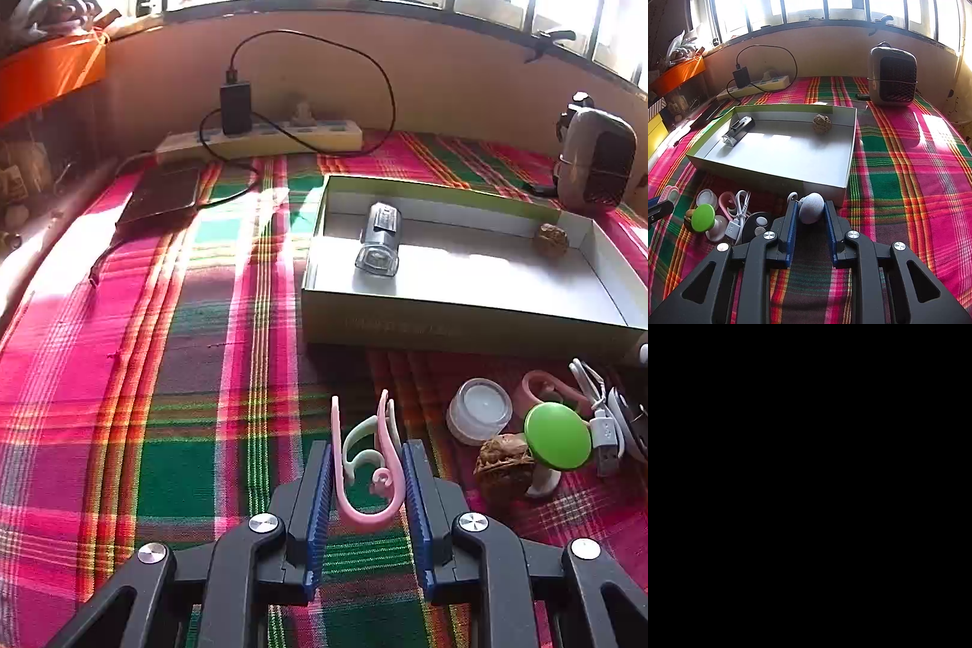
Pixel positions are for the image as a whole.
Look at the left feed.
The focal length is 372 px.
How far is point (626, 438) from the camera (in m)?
0.15
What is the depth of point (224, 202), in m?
0.30
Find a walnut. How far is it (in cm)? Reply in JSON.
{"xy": [504, 473], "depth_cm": 12.8}
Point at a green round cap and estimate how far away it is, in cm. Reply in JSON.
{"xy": [558, 436], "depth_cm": 13.7}
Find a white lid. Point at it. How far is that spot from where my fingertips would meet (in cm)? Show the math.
Where the fingertips would meet: at (364, 453), depth ≈ 13.1 cm
White lid: at (480, 409), depth ≈ 15.7 cm
Forward = object depth - fingertip depth = 15.7 - 13.1 = 2.6 cm
Right of the fingertips ≈ 5.1 cm
Down from the fingertips ≈ -1.2 cm
Distance = √(forward² + right² + down²) = √(2.6² + 5.1² + (-1.2)²) = 5.8 cm
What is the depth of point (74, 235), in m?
0.26
